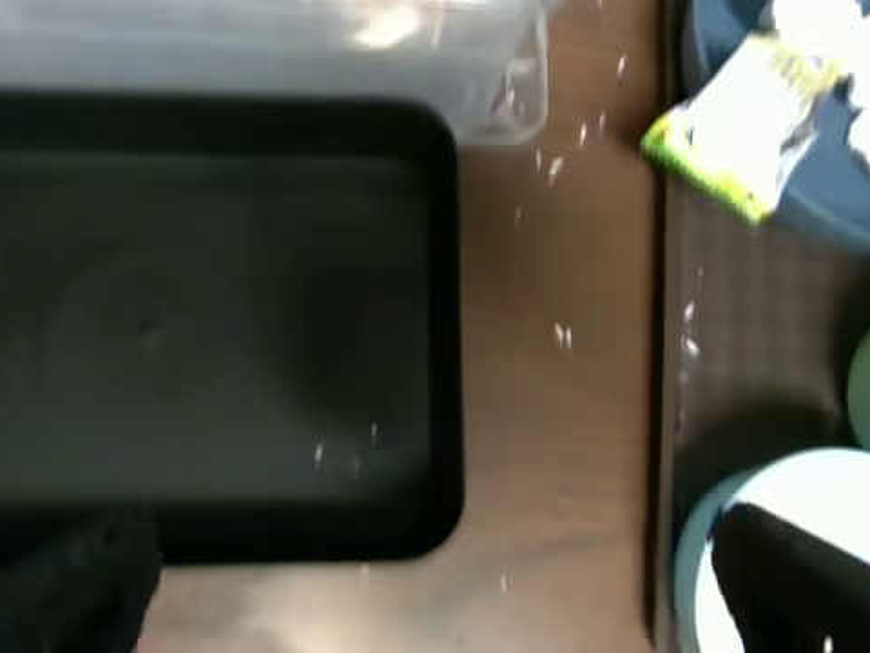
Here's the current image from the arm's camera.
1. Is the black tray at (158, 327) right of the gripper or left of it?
Left
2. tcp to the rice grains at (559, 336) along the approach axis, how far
17.6cm
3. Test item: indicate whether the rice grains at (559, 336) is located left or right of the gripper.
Right
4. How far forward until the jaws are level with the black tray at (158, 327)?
16.3cm
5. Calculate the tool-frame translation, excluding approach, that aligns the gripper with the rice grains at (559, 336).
6.0cm to the right, 5.3cm down
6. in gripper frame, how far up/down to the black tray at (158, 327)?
4.2cm down
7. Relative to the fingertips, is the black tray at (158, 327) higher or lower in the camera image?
Higher
